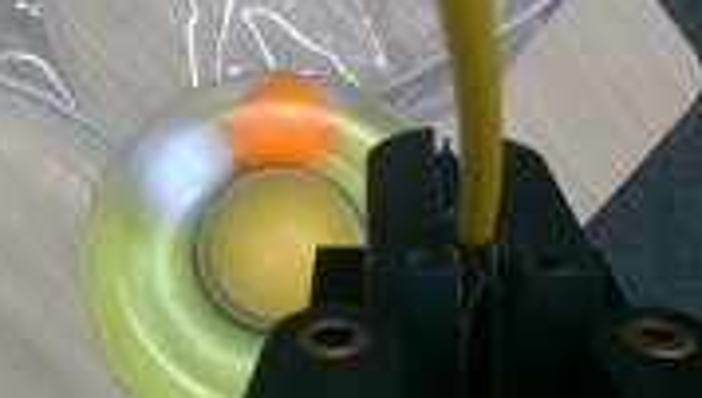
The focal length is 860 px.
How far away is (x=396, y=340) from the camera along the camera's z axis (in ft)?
0.24

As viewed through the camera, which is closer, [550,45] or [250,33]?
[250,33]

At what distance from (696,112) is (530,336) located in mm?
1336

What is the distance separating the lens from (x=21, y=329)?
42.5 centimetres

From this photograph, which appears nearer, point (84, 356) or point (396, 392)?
point (396, 392)

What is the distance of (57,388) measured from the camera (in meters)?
0.43

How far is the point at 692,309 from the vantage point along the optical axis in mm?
1302

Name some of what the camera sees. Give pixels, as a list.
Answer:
- disc (183, 277)

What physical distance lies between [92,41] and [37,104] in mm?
42

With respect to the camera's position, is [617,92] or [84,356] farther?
[617,92]

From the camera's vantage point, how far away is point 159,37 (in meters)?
0.45

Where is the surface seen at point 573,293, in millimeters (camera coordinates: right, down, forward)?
(20, 9, 78)

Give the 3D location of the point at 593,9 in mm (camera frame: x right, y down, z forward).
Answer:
(152, -119, 528)

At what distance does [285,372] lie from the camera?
0.230ft

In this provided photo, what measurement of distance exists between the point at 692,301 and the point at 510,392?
1.33 metres

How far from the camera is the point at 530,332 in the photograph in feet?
0.26

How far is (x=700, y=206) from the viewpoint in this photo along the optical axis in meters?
1.30

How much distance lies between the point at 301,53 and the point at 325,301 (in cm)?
38.9
